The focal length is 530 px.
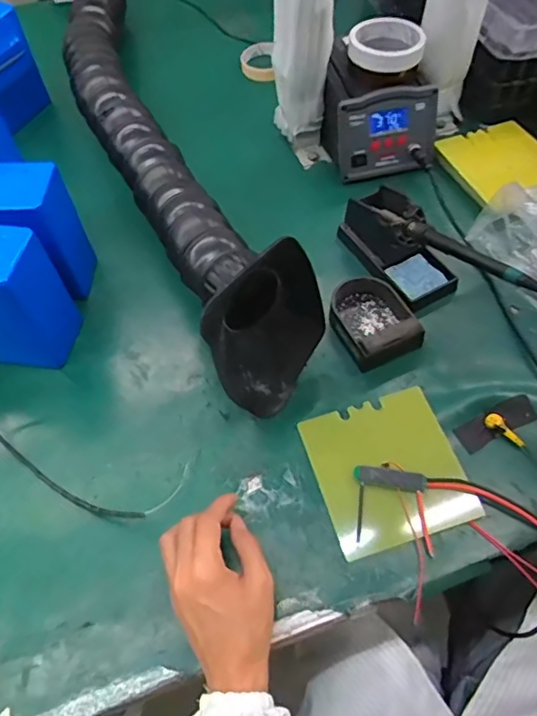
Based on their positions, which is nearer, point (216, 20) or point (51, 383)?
point (51, 383)

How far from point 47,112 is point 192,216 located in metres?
0.55

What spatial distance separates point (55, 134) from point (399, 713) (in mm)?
965

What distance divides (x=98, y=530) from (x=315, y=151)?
0.61m

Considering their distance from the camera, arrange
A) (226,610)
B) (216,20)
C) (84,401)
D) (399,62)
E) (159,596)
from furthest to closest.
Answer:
(216,20) > (399,62) > (84,401) > (159,596) > (226,610)

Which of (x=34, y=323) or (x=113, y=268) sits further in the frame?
(x=113, y=268)

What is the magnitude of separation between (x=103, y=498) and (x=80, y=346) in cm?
19.5

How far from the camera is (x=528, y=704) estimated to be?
522mm

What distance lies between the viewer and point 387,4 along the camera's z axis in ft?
3.44

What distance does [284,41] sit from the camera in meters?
0.68

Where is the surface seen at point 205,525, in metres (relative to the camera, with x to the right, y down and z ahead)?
(-0.051, 0.137, 0.437)

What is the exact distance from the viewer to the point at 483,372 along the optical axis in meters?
0.58

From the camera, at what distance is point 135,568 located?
1.574ft

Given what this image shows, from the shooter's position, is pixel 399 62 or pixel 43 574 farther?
pixel 399 62

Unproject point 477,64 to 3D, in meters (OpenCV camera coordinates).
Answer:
(0.306, -0.429, 0.781)

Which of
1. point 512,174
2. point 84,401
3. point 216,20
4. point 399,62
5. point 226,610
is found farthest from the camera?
point 216,20

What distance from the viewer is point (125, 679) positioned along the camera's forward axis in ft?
1.43

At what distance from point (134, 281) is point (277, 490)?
13.28 inches

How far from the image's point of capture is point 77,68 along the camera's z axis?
77.5 centimetres

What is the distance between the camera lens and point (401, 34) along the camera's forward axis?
718 millimetres

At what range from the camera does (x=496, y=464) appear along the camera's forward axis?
519mm

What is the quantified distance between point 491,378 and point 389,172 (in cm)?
33.5

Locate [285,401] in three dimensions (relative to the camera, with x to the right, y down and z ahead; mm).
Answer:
(18, 46, 565)
